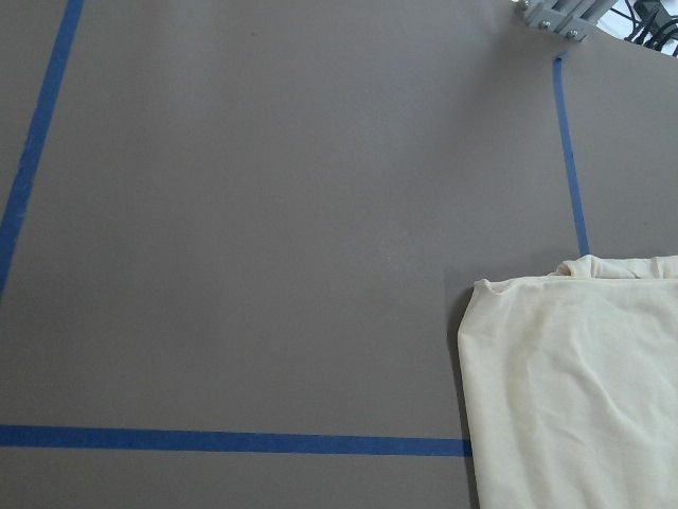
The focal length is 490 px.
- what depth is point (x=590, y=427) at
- About 0.330 m.
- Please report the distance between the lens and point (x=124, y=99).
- About 0.314 m.
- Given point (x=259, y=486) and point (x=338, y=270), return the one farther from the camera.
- Point (x=338, y=270).
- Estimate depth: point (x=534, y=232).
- About 0.387 m.
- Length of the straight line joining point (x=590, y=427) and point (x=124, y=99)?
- About 0.374 m.
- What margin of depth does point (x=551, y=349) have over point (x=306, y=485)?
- About 0.082 m.
